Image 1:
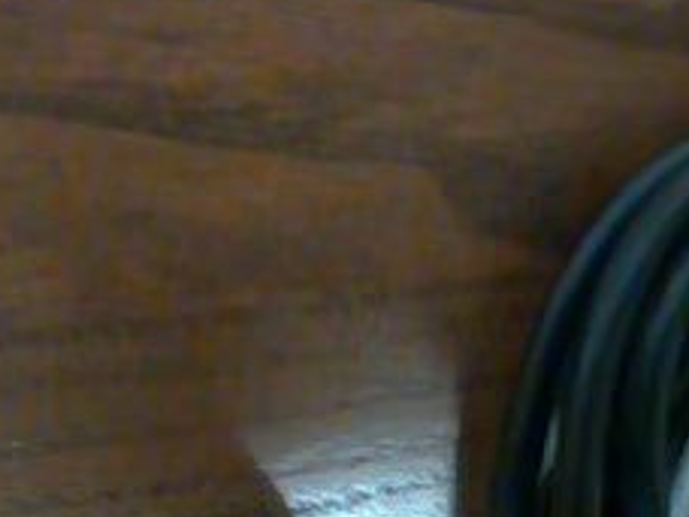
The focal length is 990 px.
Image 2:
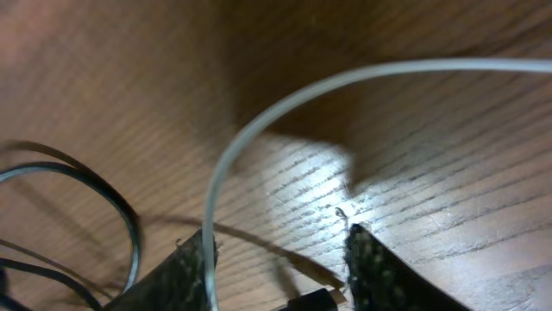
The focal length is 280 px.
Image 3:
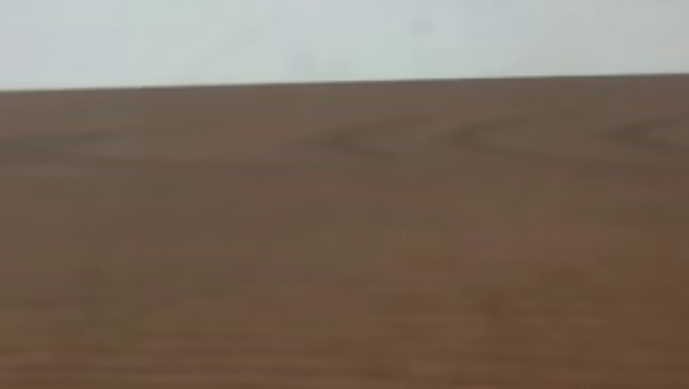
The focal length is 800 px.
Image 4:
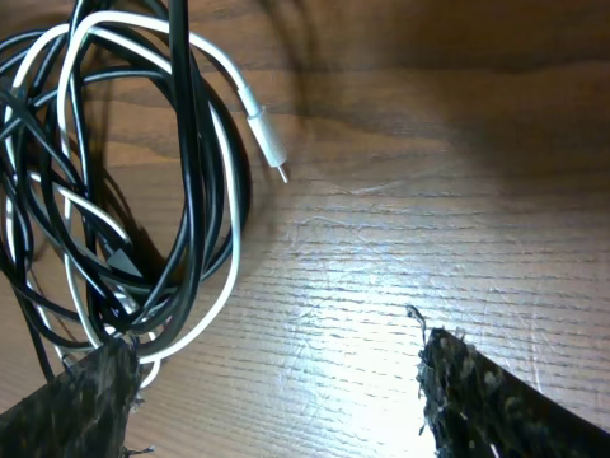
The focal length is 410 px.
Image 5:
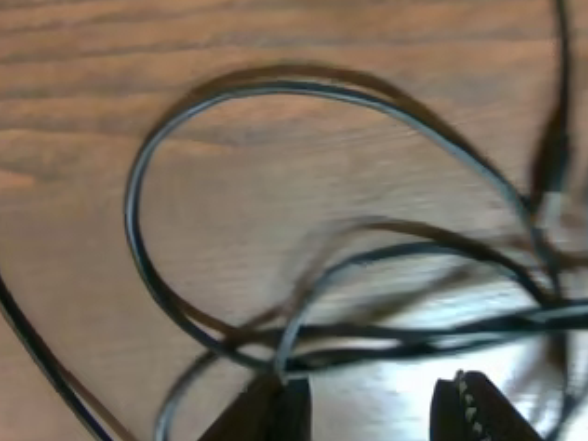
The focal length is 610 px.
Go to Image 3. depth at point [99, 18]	611 millimeters
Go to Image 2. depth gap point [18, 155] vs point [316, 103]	43 millimeters
